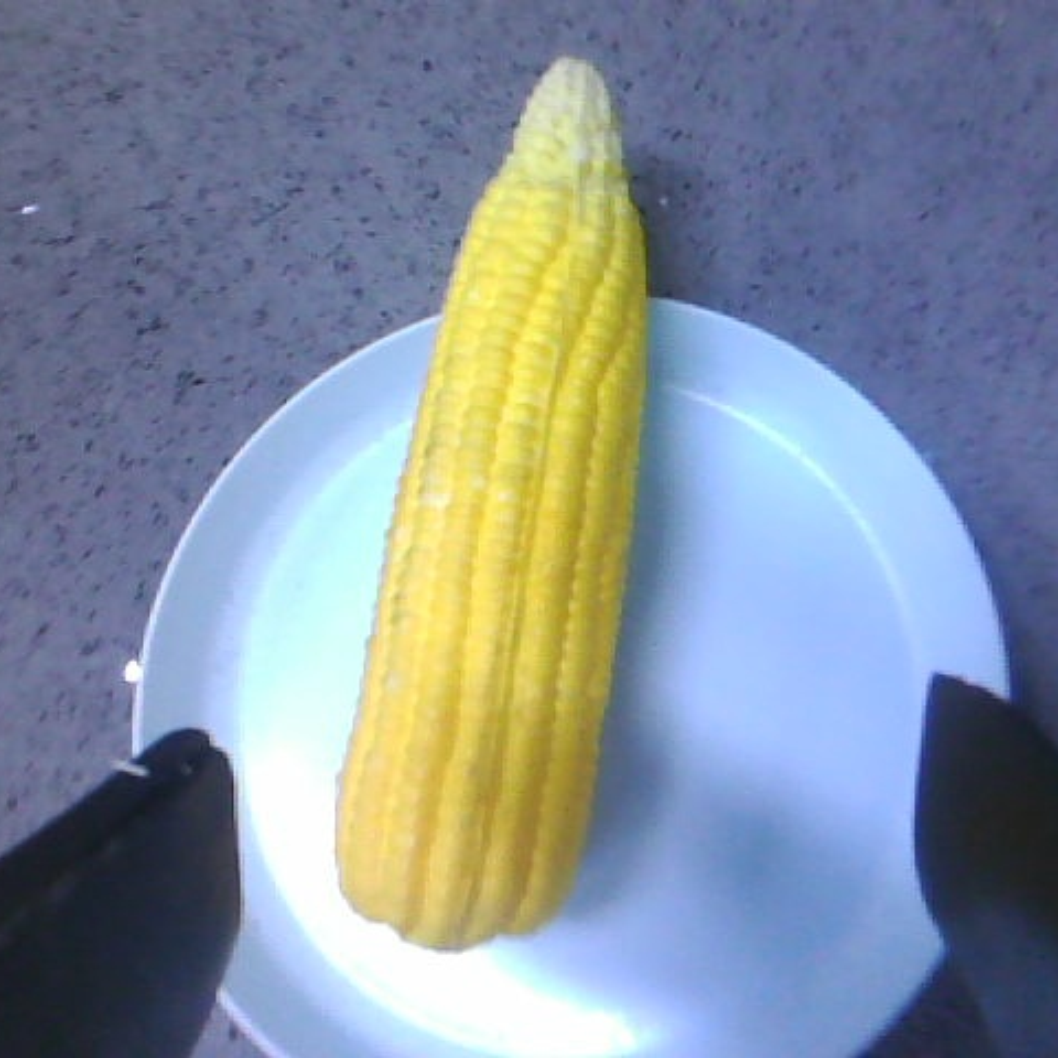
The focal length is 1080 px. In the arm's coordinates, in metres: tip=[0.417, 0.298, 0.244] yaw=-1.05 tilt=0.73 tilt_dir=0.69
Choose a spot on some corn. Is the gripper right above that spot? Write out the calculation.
Corn: pixel (488, 677)
Going straight down, the gripper lands at: (678, 852)
Gap right in the picture ≈ -0.029 m
Gap up in the picture ≈ 0.029 m
Picture right, in the arm's axes = (cos(yaw), sin(yaw)) = (cos(-1.05), sin(-1.05)) = (0.498, -0.867)
Picture up, in the arm's axes = (-sin(yaw), cos(yaw)) = (0.867, 0.498)
Move = gap right × picture right + gap up × picture up = -0.029 × (0.498, -0.867) + 0.029 × (0.867, 0.498) = (0.011, 0.040) m
Target = tip + move = (0.417, 0.298) + (0.011, 0.040) = (0.428, 0.338) m
Distance to move = √(0.011² + 0.040²) = 0.041 m
Lined up (within 0.02 m)? 0.041 ≥ 0.02, so no
